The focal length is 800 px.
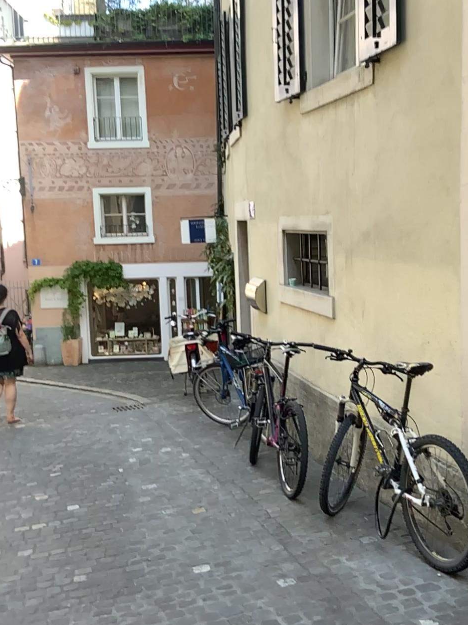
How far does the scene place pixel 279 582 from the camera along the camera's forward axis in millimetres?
3938

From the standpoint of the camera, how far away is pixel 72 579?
4228 millimetres

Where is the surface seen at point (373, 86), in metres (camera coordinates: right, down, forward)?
(0.86, -1.40, 4.94)

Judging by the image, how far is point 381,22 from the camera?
4.66 meters

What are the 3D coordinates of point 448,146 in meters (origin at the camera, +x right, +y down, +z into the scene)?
(1.09, -0.85, 4.04)

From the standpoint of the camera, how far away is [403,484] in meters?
4.24

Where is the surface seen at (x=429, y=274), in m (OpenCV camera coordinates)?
(1.06, -0.21, 4.32)

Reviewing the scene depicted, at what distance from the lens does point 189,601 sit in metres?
3.82

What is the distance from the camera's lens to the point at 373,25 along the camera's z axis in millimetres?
4778

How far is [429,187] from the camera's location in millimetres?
4254

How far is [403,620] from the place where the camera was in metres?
3.40

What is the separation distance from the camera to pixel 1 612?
12.7ft
